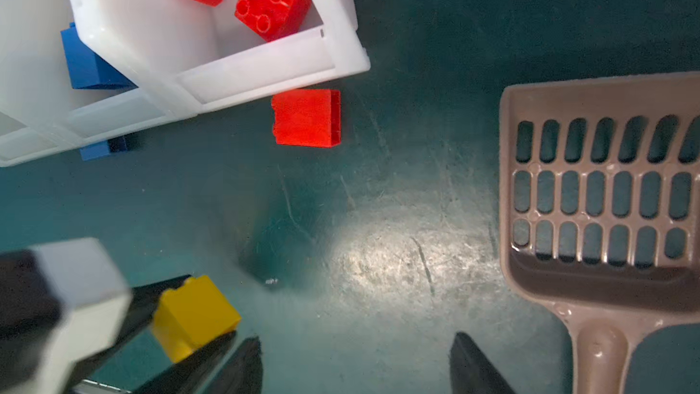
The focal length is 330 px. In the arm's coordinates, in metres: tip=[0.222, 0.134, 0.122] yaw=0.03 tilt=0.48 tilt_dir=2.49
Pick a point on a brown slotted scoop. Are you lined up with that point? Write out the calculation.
Brown slotted scoop: pixel (631, 157)
Going straight down, the gripper lands at: (415, 226)
Error right in the image ≈ 0.099 m
Error up in the image ≈ 0.043 m
Image right, in the arm's axes = (cos(yaw), sin(yaw)) = (cos(0.03), sin(0.03)) = (1.000, 0.030)
Image up, in the arm's axes = (-sin(yaw), cos(yaw)) = (-0.030, 1.000)
Move = error right · image right + error up · image up = 0.099 · (1.000, 0.030) + 0.043 · (-0.030, 1.000) = (0.098, 0.046) m
Target = tip + move = (0.222, 0.134) + (0.098, 0.046) = (0.320, 0.180) m
Distance to move = √(0.098² + 0.046²) = 0.108 m
Lined up (within 0.02 m)? 0.108 ≥ 0.02, so no
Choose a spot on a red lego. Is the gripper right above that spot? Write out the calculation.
Red lego: pixel (306, 125)
Going straight down, the gripper lands at: (415, 226)
Error right in the image ≈ -0.065 m
Error up in the image ≈ 0.057 m
Image right, in the arm's axes = (cos(yaw), sin(yaw)) = (cos(0.03), sin(0.03)) = (1.000, 0.030)
Image up, in the arm's axes = (-sin(yaw), cos(yaw)) = (-0.030, 1.000)
Move = error right · image right + error up · image up = -0.065 · (1.000, 0.030) + 0.057 · (-0.030, 1.000) = (-0.067, 0.055) m
Target = tip + move = (0.222, 0.134) + (-0.067, 0.055) = (0.155, 0.189) m
Distance to move = √((-0.067)² + 0.055²) = 0.087 m
Lined up (within 0.02 m)? 0.087 ≥ 0.02, so no
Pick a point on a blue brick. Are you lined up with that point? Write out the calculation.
Blue brick: pixel (93, 73)
Going straight down, the gripper lands at: (415, 226)
Error right in the image ≈ -0.221 m
Error up in the image ≈ 0.090 m
Image right, in the arm's axes = (cos(yaw), sin(yaw)) = (cos(0.03), sin(0.03)) = (1.000, 0.030)
Image up, in the arm's axes = (-sin(yaw), cos(yaw)) = (-0.030, 1.000)
Move = error right · image right + error up · image up = -0.221 · (1.000, 0.030) + 0.090 · (-0.030, 1.000) = (-0.224, 0.083) m
Target = tip + move = (0.222, 0.134) + (-0.224, 0.083) = (-0.002, 0.217) m
Distance to move = √((-0.224)² + 0.083²) = 0.239 m
Lined up (within 0.02 m)? 0.239 ≥ 0.02, so no
